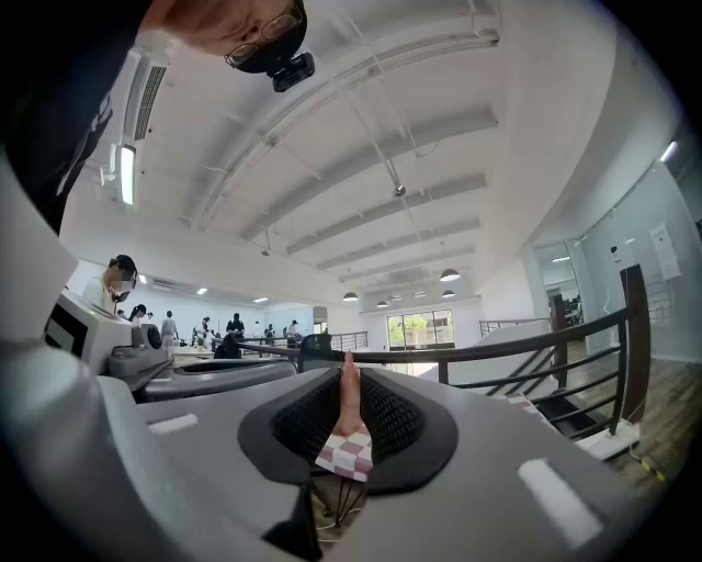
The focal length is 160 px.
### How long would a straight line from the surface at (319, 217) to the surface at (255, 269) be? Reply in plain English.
2.28 meters or so.

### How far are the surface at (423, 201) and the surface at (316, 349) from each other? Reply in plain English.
3.41 meters or so.

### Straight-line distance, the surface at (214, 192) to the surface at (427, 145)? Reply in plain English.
roughly 3.31 meters

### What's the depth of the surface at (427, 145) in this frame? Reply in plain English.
1.80 meters or so.

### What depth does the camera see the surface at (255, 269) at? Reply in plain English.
Somewhere near 4.19 meters.

